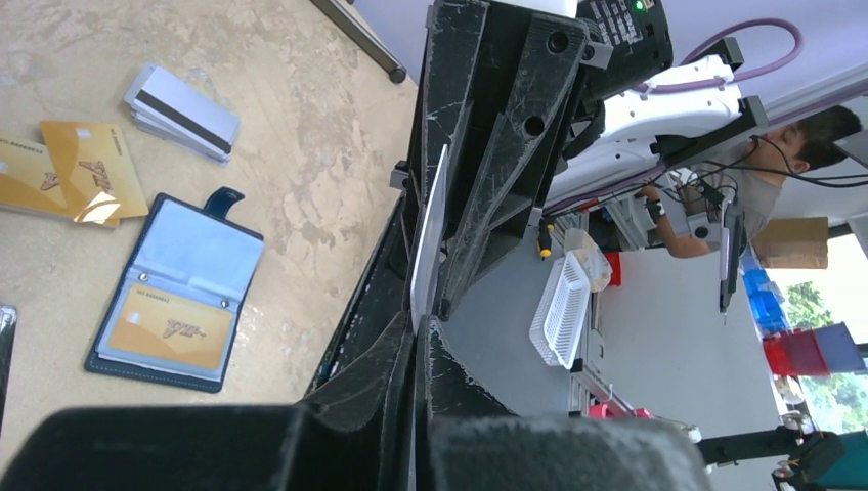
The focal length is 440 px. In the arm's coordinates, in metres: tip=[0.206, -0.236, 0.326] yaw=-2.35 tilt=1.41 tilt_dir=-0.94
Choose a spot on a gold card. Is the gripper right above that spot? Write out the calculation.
Gold card: at (170, 327)
Spot straight below the gripper: (133, 414)
Offset right in the picture: about 0.004 m
Offset up in the picture: about 0.067 m
Picture right, in the arm's axes = (cos(yaw), sin(yaw)) = (cos(-2.35), sin(-2.35)) = (-0.703, -0.711)
Picture up, in the arm's axes = (-sin(yaw), cos(yaw)) = (0.711, -0.703)
Move = offset right * picture right + offset up * picture up = 0.004 * (-0.703, -0.711) + 0.067 * (0.711, -0.703) = (0.045, -0.050) m
New position = tip + move = (0.206, -0.236) + (0.045, -0.050) = (0.251, -0.286) m
Length of the move = sqrt(0.045^2 + (-0.050)^2) = 0.067 m
Lined up (within 0.02 m)? 0.067 >= 0.02, so no
